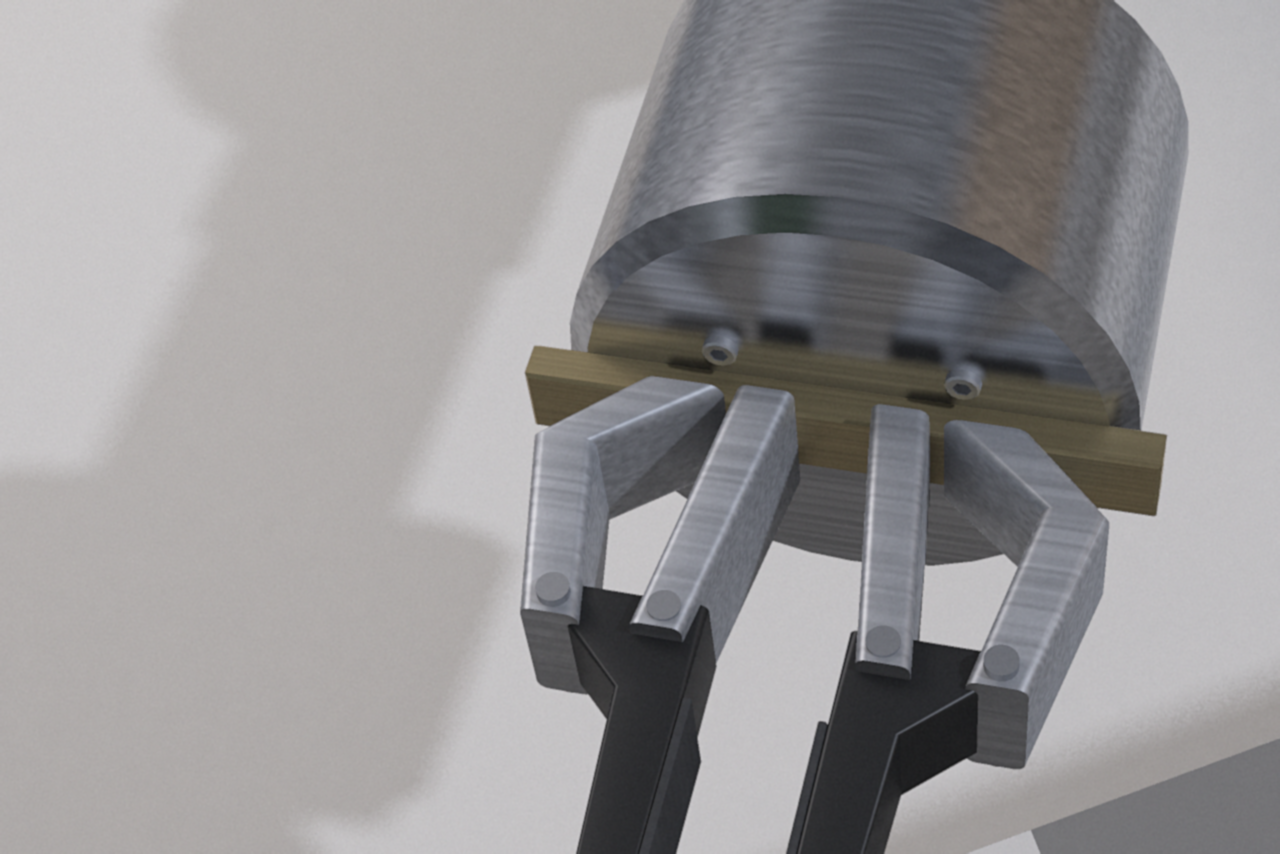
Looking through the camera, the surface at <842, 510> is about 371 mm away.
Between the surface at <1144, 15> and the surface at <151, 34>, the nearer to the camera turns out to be the surface at <1144, 15>.
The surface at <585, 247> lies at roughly 600 mm from the camera.
